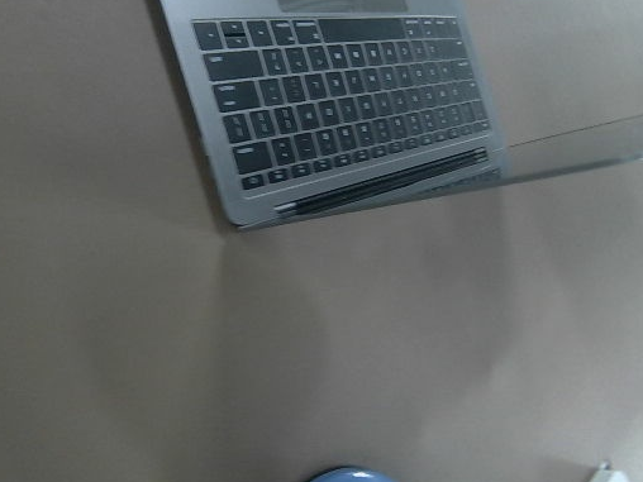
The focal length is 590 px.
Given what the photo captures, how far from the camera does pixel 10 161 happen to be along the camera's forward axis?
0.258 metres

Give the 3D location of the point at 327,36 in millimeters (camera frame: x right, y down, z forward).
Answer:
(4, -139, 397)

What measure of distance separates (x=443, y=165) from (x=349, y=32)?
0.410 feet

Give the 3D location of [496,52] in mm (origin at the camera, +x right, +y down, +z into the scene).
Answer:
(167, -180, 567)

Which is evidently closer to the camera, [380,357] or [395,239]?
[380,357]

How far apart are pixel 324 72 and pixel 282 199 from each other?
9.9cm

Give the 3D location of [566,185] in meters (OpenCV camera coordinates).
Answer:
(0.247, -0.057, 0.609)

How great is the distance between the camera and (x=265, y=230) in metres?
0.346

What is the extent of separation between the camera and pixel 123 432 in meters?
0.271

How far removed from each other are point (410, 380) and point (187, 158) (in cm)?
21.2

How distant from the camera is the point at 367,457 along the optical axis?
1.212 feet

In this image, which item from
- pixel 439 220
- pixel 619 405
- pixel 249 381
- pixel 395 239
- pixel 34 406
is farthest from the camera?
pixel 619 405

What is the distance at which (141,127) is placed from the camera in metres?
0.304

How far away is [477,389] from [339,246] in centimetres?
16.7

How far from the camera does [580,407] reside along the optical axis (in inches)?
21.61

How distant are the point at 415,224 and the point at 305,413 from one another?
0.551 feet

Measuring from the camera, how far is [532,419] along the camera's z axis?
1.625 feet

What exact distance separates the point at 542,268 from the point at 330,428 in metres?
0.289

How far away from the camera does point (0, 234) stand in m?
0.250

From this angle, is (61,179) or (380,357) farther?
(380,357)

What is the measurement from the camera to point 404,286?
42.0 centimetres

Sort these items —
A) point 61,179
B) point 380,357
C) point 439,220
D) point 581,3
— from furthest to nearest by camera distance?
point 581,3 → point 439,220 → point 380,357 → point 61,179

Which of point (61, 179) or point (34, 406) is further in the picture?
point (61, 179)
